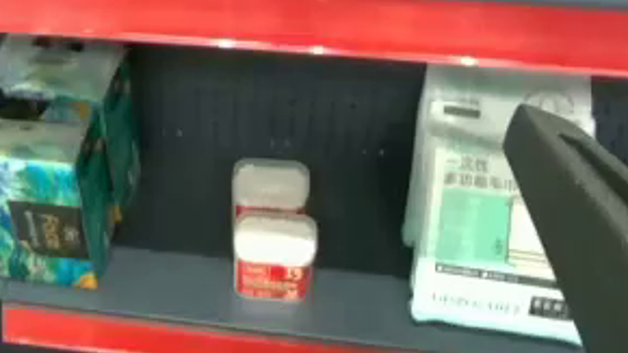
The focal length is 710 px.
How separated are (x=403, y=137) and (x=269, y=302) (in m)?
0.28

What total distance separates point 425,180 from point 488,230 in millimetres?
81

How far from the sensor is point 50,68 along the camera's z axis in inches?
28.07

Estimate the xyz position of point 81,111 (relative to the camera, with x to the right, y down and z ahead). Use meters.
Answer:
(-0.229, -0.063, 0.676)

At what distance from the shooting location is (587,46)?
461 millimetres

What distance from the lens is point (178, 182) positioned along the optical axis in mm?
863

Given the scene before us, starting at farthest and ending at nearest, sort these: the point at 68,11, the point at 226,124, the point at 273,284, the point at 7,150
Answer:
1. the point at 226,124
2. the point at 273,284
3. the point at 7,150
4. the point at 68,11

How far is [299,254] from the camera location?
0.72 m

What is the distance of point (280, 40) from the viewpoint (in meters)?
0.46

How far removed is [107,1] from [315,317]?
425mm

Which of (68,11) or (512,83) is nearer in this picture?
(68,11)

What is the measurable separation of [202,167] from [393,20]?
0.49 m

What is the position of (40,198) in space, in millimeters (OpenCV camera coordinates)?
(-265, 22, 661)

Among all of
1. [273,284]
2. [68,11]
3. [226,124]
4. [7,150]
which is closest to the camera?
[68,11]

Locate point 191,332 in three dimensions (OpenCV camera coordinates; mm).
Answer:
(-127, 161, 731)

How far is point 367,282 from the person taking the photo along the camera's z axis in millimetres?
796

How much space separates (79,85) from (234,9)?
317 millimetres

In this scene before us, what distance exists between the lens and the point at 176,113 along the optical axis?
0.88 meters

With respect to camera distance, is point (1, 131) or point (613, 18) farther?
point (1, 131)

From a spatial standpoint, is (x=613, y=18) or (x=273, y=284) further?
(x=273, y=284)

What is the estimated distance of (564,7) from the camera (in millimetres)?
449

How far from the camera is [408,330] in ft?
2.49

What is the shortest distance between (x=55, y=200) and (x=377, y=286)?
35.3cm
